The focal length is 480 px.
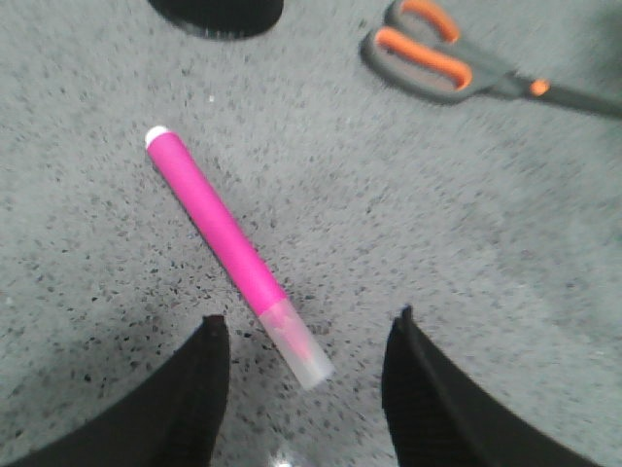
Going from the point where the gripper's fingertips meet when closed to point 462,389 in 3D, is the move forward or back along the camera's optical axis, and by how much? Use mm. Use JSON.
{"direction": "back", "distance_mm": 34}

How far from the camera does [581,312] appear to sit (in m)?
0.253

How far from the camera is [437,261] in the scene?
0.243 meters

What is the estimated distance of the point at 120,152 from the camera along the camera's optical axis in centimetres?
22.2

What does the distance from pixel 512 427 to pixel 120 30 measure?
0.253m

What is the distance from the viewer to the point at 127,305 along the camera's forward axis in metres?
0.195

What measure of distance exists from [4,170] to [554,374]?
26.6cm

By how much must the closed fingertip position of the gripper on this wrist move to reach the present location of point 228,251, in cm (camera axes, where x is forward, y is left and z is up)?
(8.7, 3.5, 1.7)

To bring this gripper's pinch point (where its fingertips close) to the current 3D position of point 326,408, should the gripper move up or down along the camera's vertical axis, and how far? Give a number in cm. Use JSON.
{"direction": "down", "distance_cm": 4.7}

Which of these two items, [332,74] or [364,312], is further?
[332,74]

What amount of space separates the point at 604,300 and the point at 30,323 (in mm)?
275

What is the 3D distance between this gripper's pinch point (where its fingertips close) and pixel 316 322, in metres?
0.097

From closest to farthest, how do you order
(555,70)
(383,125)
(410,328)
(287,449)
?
(410,328), (287,449), (383,125), (555,70)

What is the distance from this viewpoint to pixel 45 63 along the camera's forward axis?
230 mm

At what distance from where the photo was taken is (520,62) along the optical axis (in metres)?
0.325

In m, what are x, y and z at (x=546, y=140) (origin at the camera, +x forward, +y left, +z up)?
(0.300, -0.146, 0.046)

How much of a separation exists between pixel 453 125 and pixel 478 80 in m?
0.035

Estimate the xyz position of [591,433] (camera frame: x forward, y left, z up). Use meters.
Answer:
(0.226, -0.131, -0.102)

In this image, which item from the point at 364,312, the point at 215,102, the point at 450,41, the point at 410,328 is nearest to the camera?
the point at 410,328

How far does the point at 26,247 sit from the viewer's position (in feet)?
0.635

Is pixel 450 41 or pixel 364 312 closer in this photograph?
pixel 364 312

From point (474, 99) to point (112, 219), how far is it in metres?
0.219

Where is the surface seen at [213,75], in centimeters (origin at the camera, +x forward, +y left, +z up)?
(25.4, 5.2, 7.3)

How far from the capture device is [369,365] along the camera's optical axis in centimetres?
21.1

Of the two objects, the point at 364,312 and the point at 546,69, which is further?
the point at 546,69

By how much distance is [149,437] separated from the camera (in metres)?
0.066

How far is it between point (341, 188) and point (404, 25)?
0.128 metres
